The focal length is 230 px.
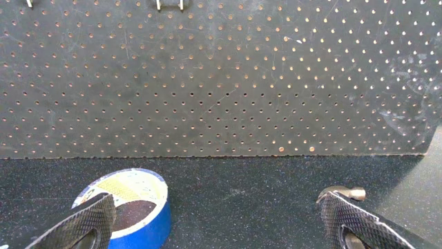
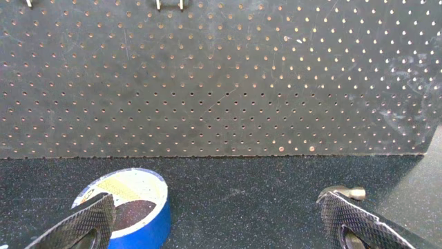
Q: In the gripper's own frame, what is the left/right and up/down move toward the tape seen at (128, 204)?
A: 11.6 centimetres to the left; 14.4 centimetres down
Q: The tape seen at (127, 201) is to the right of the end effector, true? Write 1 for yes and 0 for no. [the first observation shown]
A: 0
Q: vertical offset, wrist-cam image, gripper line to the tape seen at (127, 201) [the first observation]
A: 14.2 centimetres down
